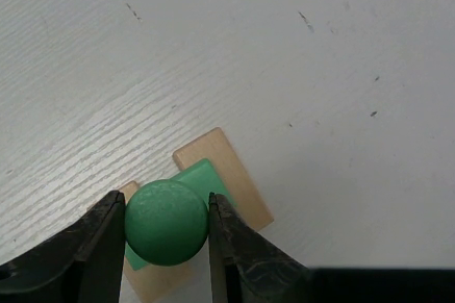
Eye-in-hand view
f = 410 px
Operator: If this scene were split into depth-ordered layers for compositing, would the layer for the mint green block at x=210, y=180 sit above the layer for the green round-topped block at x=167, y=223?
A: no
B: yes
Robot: A
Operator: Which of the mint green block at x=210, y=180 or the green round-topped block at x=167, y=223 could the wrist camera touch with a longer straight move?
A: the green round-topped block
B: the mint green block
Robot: B
